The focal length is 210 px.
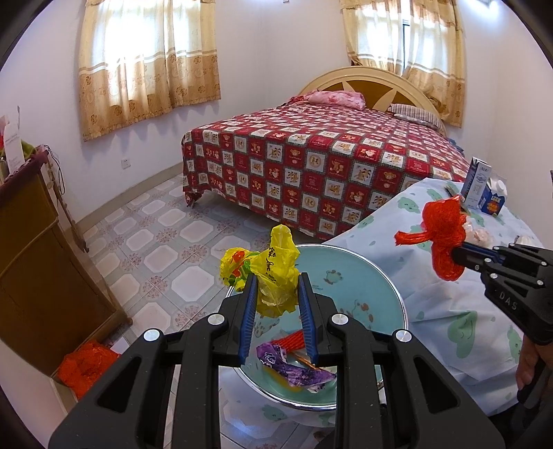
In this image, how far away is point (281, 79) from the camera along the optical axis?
8.276ft

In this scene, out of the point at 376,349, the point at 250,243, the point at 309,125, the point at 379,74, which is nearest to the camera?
the point at 376,349

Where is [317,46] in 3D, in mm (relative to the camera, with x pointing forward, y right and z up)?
(2004, 527, 2377)

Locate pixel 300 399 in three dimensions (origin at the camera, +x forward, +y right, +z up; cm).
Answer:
(27.8, 4.0, -29.9)

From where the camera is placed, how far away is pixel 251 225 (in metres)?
1.346

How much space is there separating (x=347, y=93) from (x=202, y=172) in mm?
1900

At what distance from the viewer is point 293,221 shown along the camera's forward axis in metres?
1.063

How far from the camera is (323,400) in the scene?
27.3 cm

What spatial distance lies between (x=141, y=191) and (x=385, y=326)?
2.161 m

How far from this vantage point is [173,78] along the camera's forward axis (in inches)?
57.42

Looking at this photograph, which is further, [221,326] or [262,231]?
[262,231]

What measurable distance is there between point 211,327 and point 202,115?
2.501m

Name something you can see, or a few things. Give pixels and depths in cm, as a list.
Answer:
- basin (376, 273): 26.9 cm
- purple wrapper (294, 370): 30.2 cm
- crumpled yellow bag (273, 273): 11.3 cm

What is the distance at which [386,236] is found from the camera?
0.352m

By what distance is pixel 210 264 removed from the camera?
1089mm

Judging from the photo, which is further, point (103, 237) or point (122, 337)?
point (103, 237)

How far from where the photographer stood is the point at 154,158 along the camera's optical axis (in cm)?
177.1

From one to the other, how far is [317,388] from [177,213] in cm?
149.4
